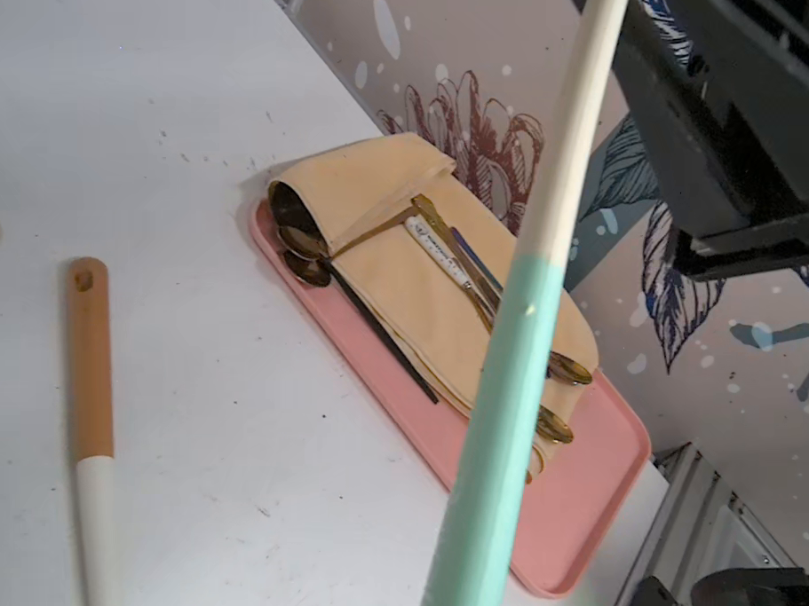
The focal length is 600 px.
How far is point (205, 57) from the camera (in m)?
0.56
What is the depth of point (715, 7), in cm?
11.0
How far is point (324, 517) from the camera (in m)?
0.39
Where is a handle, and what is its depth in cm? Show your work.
Pixel: (88, 274)
Endpoints: (86, 257), (92, 456)
Size in the image = √((92 - 86)² + (456 - 257)²) = 199 px
Real size ≈ 11.7 cm
Distance = focal length × real size / size in the image = 600 × 11.7 / 199 = 35.3 cm
